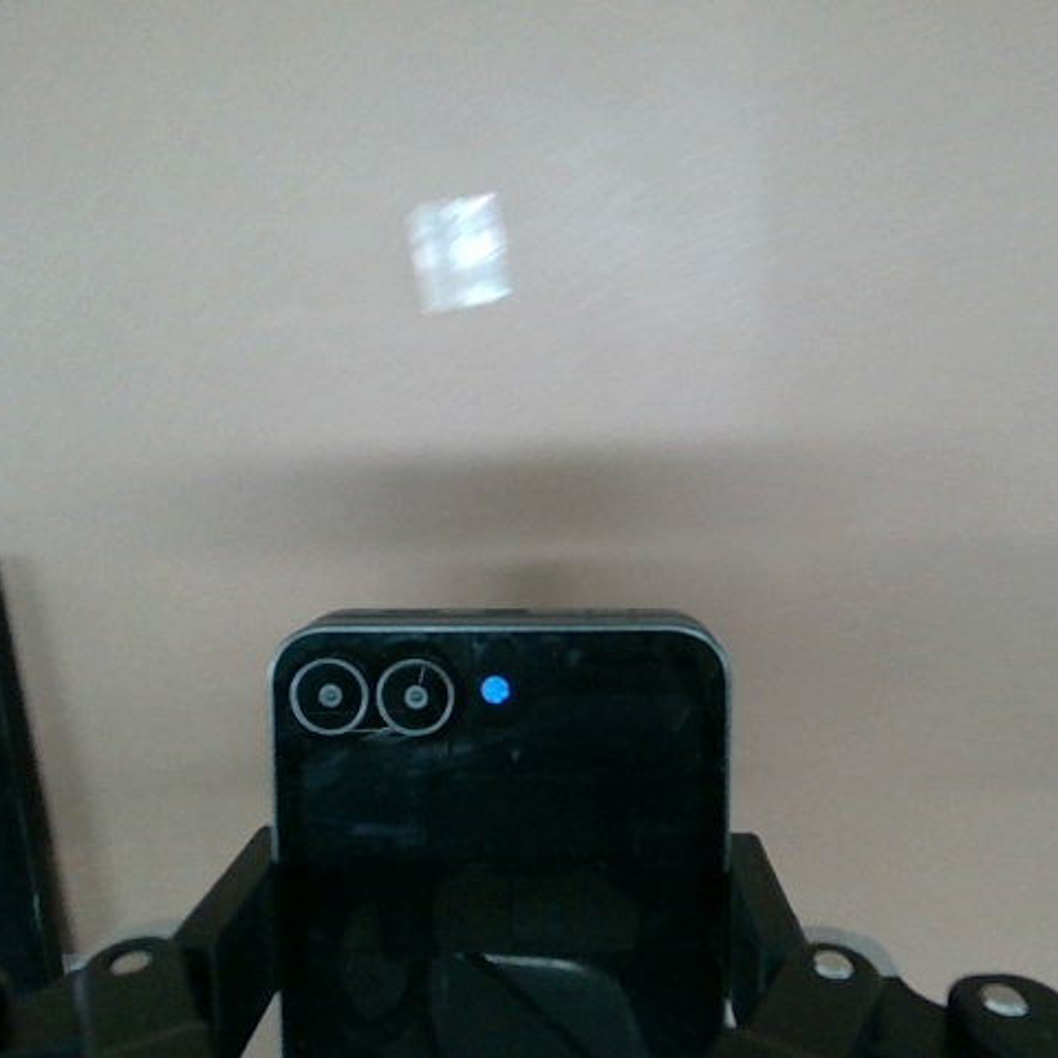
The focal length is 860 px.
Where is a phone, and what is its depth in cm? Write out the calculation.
Position in the image: (503, 838)
Endpoints: (274, 834), (728, 834)
Size in pixels = 728 − 274 = 454 px
True size ≈ 7.1 cm
Depth = focal length × true size / size in pixels = 860 × 7.1 / 454 = 13.4 cm
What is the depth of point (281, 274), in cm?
25.6
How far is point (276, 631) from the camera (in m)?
0.280
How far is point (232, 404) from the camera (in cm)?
26.4
